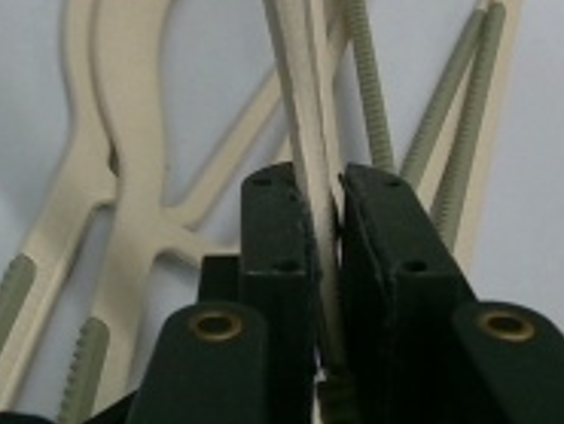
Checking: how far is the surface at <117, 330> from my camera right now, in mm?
~142 millimetres.

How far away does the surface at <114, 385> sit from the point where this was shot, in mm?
~136 millimetres.

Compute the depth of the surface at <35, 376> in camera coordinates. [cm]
~13.4 centimetres.

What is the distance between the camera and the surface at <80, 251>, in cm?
~14.9 centimetres.

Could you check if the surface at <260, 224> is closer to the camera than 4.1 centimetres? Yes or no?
No.

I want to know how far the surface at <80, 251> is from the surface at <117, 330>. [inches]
~0.8 inches.

